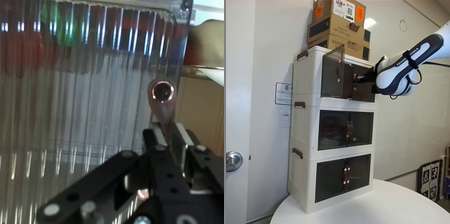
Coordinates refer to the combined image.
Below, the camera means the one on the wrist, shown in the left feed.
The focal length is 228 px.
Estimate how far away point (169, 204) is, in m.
0.08
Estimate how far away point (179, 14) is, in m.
0.17
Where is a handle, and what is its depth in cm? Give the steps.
Location: (163, 109)
Endpoints: (151, 108), (175, 110)
Span in pixels = √((175 - 151)² + (110 - 108)²) = 24 px
True span ≈ 1.8 cm
Distance = focal length × true span / span in pixels = 228 × 1.8 / 24 = 17.1 cm
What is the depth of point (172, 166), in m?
0.11
